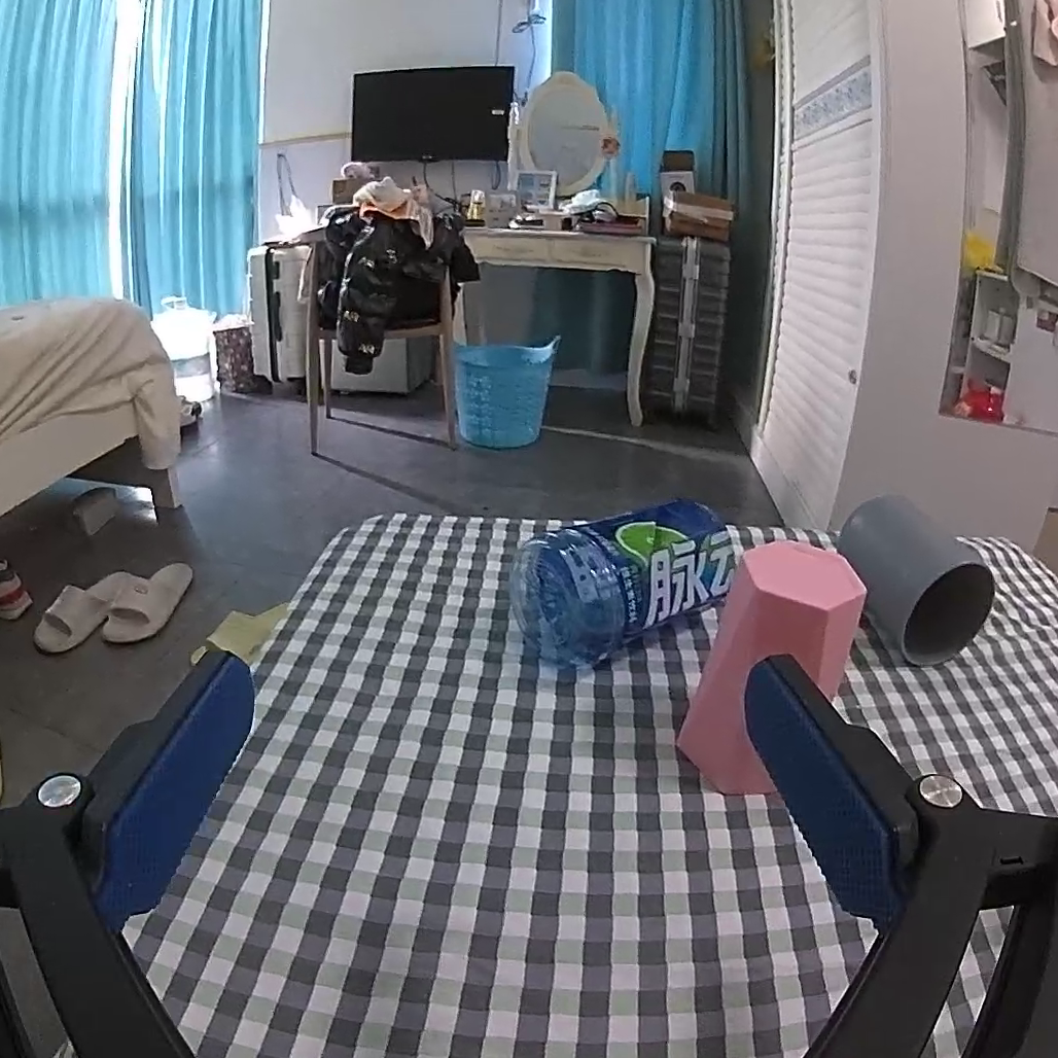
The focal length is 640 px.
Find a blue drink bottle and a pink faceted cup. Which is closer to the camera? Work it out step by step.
Blue drink bottle: at (625, 587), depth ≈ 29.0 cm
Pink faceted cup: at (773, 608), depth ≈ 21.2 cm
Comparison: 21.2 < 29.0
Answer: pink faceted cup
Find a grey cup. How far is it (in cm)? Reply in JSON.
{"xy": [918, 592], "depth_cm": 28.4}
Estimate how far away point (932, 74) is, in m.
0.81
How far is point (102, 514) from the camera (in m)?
1.49
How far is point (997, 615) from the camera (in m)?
0.33
